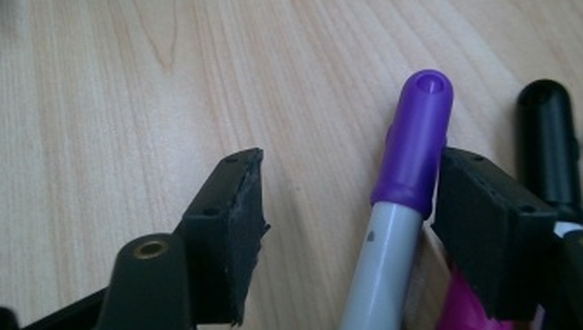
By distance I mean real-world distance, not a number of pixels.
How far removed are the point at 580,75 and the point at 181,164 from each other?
143mm

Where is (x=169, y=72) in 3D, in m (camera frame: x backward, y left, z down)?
(-0.131, 0.041, -0.032)

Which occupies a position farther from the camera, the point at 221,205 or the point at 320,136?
the point at 320,136

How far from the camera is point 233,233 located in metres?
0.07

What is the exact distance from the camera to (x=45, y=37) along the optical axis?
5.35 inches

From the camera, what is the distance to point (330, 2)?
14.0 centimetres

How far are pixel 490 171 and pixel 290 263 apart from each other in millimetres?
60

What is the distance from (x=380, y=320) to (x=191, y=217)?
54mm

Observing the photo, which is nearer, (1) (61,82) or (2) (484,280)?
(2) (484,280)

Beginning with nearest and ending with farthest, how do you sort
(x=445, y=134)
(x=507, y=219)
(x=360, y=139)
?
1. (x=507, y=219)
2. (x=445, y=134)
3. (x=360, y=139)

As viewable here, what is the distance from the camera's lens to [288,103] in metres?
0.13

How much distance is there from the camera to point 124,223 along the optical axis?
0.375ft

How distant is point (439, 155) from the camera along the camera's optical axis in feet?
0.31

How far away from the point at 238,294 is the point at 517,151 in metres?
0.10

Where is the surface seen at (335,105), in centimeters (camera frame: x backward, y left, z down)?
(-12.6, -1.5, -2.0)

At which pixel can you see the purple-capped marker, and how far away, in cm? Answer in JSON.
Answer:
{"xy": [412, 150], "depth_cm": 9.3}

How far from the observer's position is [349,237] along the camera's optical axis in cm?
11.2

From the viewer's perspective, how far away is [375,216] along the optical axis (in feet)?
0.33
